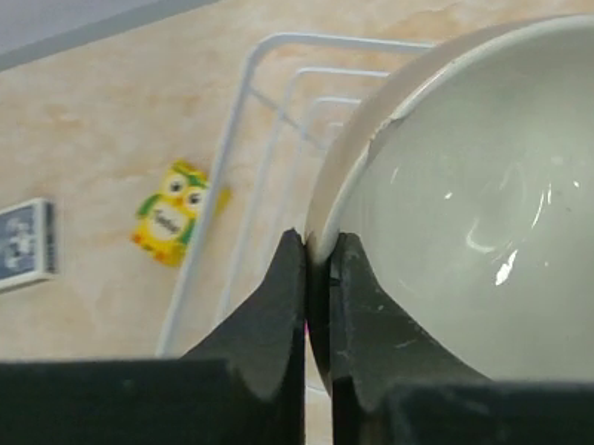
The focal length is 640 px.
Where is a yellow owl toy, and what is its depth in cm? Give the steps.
Location: (167, 214)
Edge pixels: (152, 256), (186, 161)
Apparent size = sqrt((186 - 152)**2 + (256 - 161)**2) = 101 px
Physical size ~ 7.3 cm
Depth = focal length * physical size / apparent size = 640 * 7.3 / 101 = 46.3 cm
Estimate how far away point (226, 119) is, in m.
0.496
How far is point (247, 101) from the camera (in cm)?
49.5
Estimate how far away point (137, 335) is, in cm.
46.0
